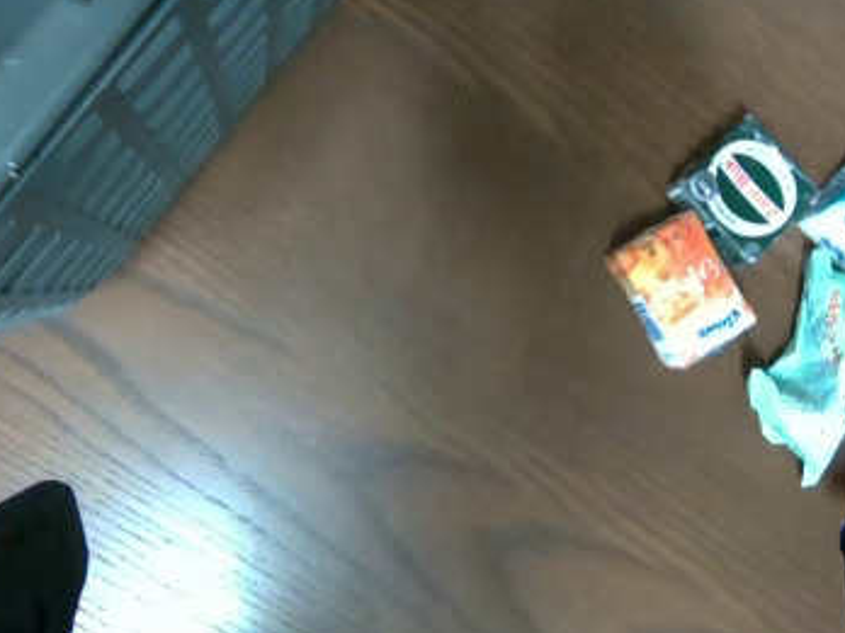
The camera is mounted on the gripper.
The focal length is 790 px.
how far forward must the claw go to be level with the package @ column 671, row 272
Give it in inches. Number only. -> 12.2
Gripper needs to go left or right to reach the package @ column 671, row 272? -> right
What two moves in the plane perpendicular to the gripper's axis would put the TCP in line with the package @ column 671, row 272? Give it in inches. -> 4.6 right, 5.0 down
